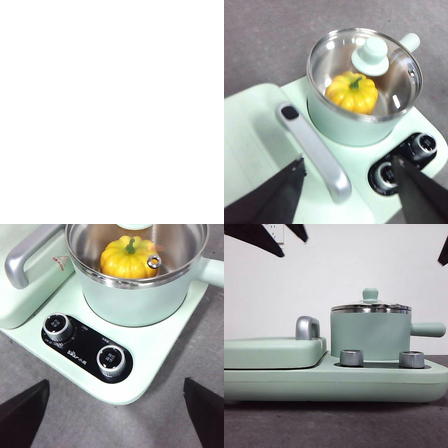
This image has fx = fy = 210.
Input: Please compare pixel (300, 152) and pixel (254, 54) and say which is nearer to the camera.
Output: Pixel (300, 152) is closer to the camera.
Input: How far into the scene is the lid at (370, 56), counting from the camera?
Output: Roughly 9.8 in from the viewpoint.
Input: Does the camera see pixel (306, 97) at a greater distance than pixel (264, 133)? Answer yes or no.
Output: yes
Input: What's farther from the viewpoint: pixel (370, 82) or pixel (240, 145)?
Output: I think pixel (370, 82).
